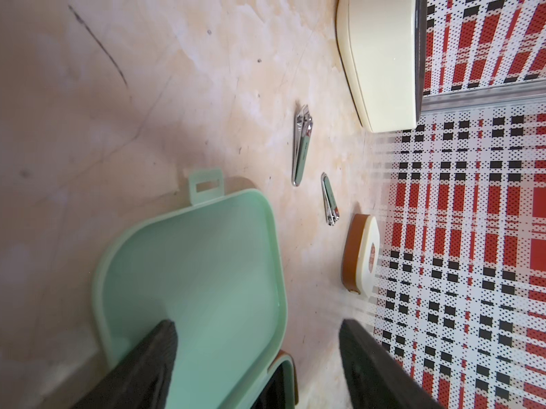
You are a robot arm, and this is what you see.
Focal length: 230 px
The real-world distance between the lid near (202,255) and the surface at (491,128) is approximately 33.3 in.
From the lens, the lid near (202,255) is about 4.4 in away.
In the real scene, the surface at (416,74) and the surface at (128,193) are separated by 11.7 in, point to point.
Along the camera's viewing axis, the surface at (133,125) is 3.2 in out.
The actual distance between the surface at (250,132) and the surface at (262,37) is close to 2.2 in.
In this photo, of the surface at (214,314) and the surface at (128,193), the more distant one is the surface at (214,314).
